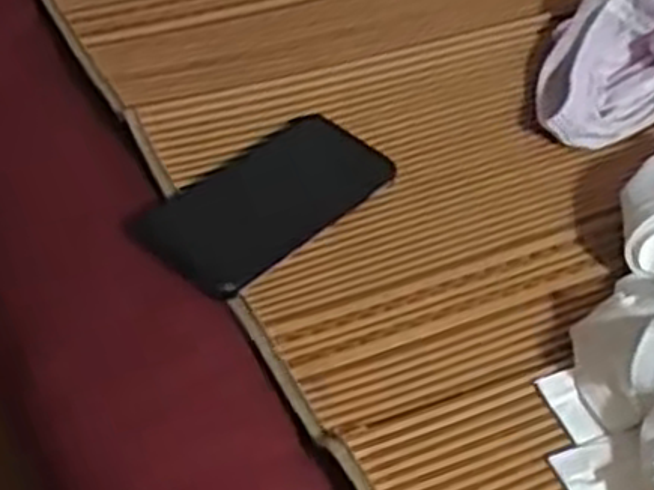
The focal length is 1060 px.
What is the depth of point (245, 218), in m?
0.66
